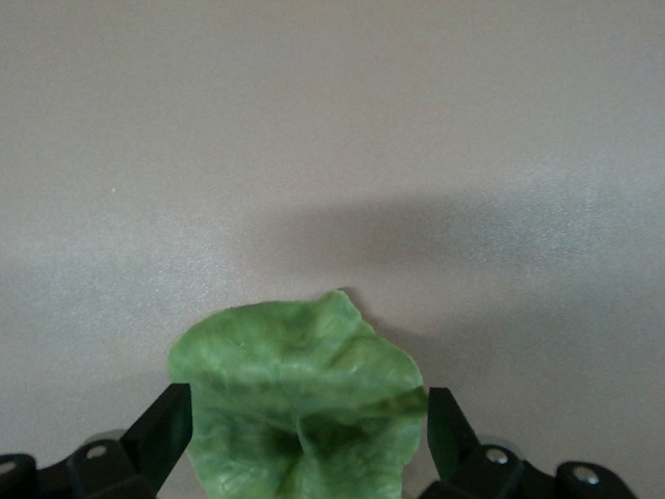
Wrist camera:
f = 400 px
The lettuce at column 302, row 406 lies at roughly sixteen centimetres from the camera.
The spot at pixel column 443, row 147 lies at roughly eighteen centimetres from the camera.
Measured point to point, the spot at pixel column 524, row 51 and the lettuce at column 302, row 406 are eighteen centimetres apart.
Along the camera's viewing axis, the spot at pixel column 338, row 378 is fifteen centimetres out.
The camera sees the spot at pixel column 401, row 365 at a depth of sixteen centimetres.
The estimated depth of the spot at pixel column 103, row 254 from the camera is seventeen centimetres.
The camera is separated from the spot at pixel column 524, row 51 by eighteen centimetres.
